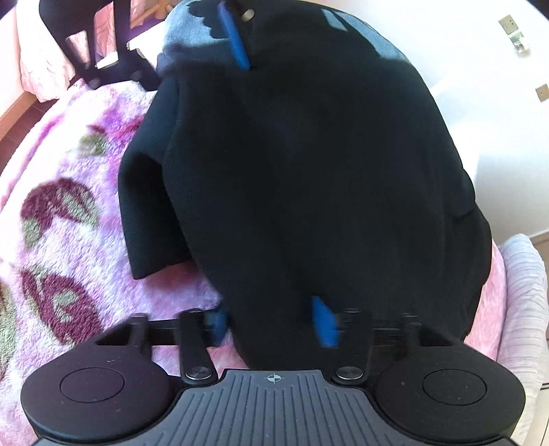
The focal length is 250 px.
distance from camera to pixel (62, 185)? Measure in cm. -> roughly 15.7 centimetres
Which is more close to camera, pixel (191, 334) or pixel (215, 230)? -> pixel (191, 334)
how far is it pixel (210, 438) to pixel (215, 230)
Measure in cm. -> roughly 9.7 centimetres
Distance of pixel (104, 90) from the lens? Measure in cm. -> roughly 19.8 centimetres
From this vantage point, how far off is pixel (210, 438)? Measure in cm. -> roughly 3.4 centimetres
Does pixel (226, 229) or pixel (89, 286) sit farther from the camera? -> pixel (89, 286)
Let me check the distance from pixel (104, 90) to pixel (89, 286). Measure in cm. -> roughly 20.8 centimetres
